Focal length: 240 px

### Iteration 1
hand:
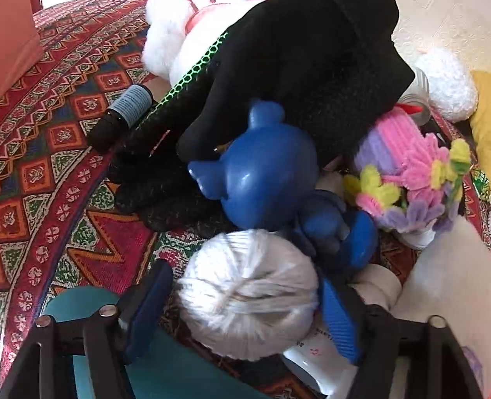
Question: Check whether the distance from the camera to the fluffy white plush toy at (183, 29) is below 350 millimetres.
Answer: yes


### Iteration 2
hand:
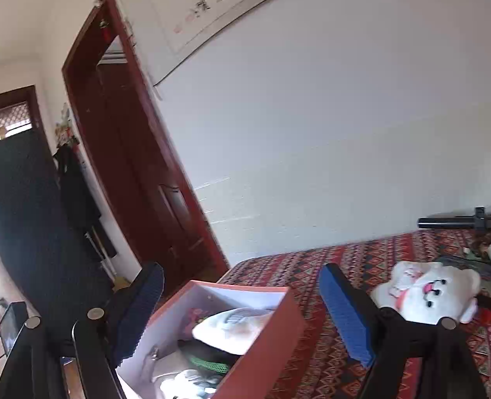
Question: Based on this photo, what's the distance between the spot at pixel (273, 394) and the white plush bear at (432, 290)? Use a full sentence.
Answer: The actual distance between the spot at pixel (273, 394) and the white plush bear at (432, 290) is close to 329 millimetres.

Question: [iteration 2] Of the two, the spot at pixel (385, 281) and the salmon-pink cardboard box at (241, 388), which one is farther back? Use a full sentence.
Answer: For the spot at pixel (385, 281) versus the salmon-pink cardboard box at (241, 388), the deeper object is the spot at pixel (385, 281).

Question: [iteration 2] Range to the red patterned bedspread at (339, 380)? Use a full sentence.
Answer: The red patterned bedspread at (339, 380) is at a depth of 303 millimetres.

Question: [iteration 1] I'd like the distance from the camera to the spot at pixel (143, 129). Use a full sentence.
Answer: The spot at pixel (143, 129) has a depth from the camera of 137 millimetres.

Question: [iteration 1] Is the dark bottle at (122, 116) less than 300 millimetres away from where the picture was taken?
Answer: yes

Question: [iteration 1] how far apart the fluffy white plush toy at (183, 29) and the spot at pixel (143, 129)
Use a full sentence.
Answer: The estimated distance from the spot at pixel (143, 129) to the fluffy white plush toy at (183, 29) is 95 millimetres.

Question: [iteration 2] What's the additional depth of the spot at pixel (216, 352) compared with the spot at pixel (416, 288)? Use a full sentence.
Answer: The spot at pixel (216, 352) sits deeper in the scene than the spot at pixel (416, 288), by 103 millimetres.

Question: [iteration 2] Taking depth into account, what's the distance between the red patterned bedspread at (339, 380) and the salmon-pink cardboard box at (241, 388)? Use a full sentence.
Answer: Going straight from the red patterned bedspread at (339, 380) to the salmon-pink cardboard box at (241, 388) covers 170 millimetres.

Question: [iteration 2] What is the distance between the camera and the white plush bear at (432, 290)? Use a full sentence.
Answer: The camera sees the white plush bear at (432, 290) at a depth of 283 millimetres.

